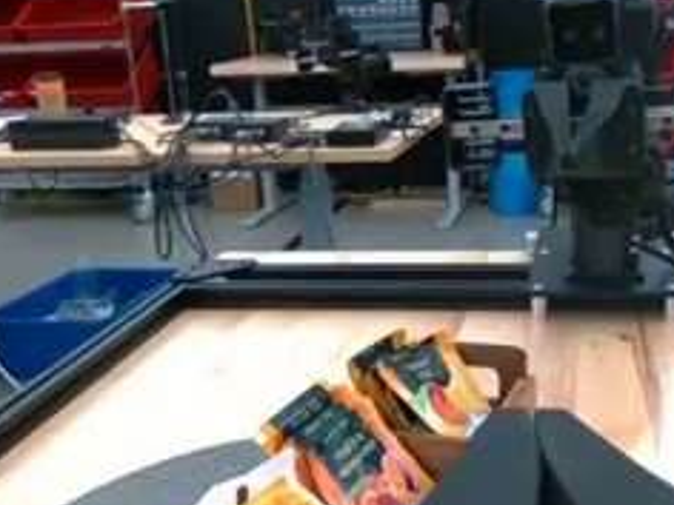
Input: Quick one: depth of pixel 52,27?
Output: approximately 464.3 centimetres
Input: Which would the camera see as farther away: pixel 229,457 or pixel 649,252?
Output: pixel 649,252
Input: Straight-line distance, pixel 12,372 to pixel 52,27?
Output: approximately 231.4 centimetres
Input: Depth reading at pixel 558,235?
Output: approximately 83.9 centimetres
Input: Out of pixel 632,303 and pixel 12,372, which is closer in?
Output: pixel 632,303
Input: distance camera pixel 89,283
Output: approximately 320.0 centimetres
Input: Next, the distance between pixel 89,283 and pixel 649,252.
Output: approximately 266.6 centimetres
